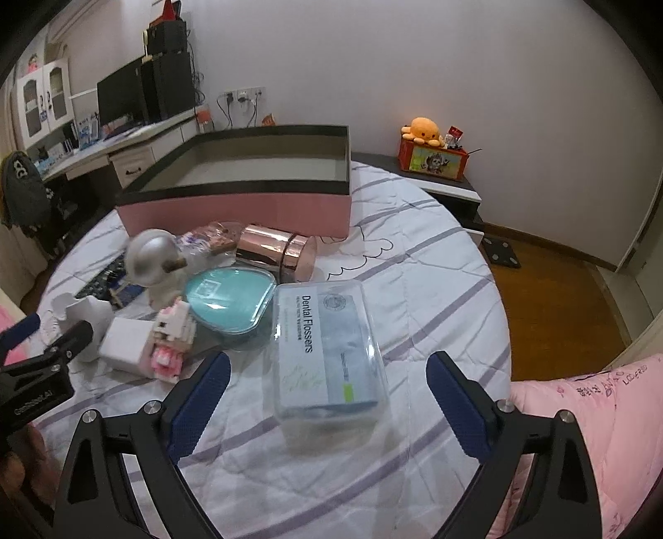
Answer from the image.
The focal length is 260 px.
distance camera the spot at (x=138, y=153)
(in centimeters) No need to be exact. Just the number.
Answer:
80
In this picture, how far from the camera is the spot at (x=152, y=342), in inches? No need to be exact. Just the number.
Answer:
6
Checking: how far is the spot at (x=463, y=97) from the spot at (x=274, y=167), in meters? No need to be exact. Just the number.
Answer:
1.26
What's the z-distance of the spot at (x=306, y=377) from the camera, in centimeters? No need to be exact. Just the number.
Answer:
12
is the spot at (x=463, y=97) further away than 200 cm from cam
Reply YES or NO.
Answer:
NO
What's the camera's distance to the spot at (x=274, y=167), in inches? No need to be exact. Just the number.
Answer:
14
